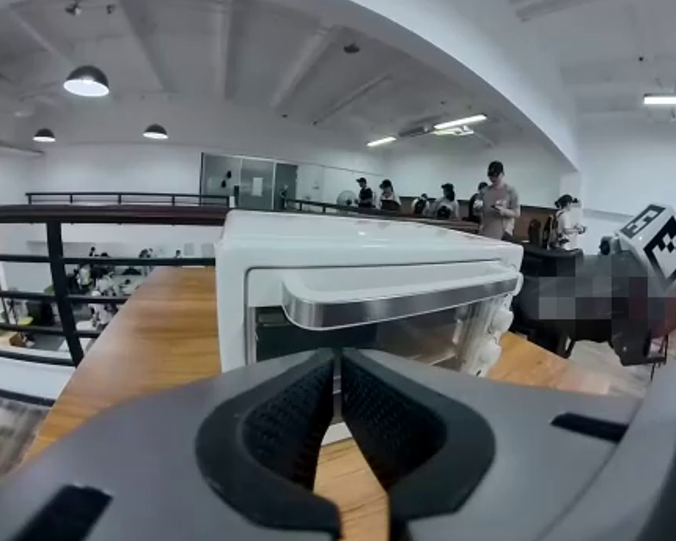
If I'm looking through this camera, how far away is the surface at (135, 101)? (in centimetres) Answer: About 327.0 centimetres
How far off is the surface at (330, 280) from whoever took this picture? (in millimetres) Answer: About 197 millimetres
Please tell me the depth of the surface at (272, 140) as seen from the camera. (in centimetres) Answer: About 508.7 centimetres
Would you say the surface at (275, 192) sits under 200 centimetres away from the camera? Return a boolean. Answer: False
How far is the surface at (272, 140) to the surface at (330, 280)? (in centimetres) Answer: About 601.7 centimetres
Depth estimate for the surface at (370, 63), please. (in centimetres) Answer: About 295.4 centimetres
